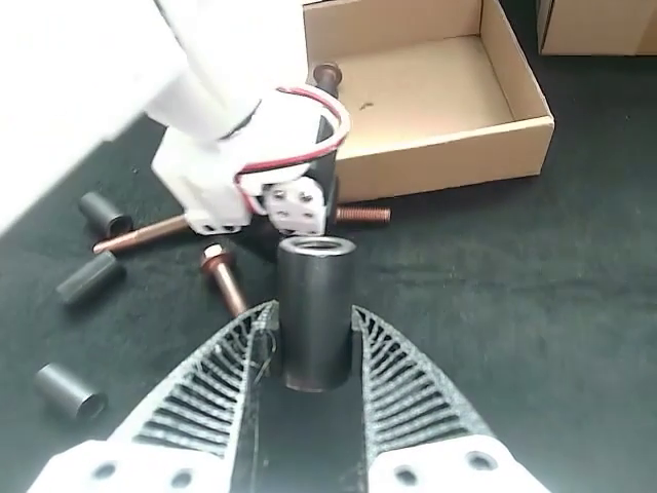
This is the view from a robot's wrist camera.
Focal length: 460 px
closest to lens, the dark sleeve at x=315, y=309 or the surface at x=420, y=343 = dark sleeve at x=315, y=309
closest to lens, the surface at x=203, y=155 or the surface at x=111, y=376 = surface at x=203, y=155
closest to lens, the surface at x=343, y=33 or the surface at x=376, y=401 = surface at x=376, y=401
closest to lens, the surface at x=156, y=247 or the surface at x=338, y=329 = surface at x=338, y=329
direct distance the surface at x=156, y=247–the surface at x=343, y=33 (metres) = 0.205
